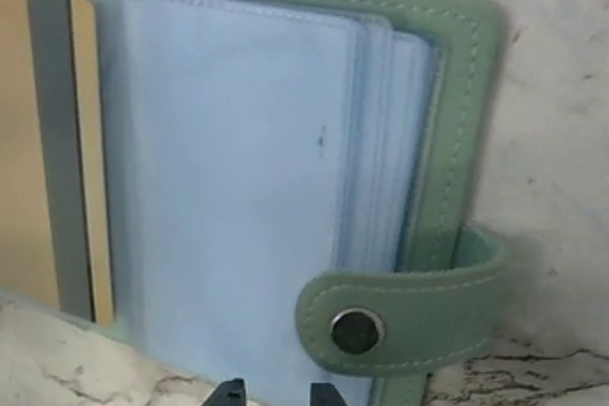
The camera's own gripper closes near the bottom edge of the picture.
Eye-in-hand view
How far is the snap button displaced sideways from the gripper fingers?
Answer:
right by 15 mm
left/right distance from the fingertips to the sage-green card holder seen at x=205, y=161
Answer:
left by 16 mm
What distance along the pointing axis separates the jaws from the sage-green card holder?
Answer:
44 mm
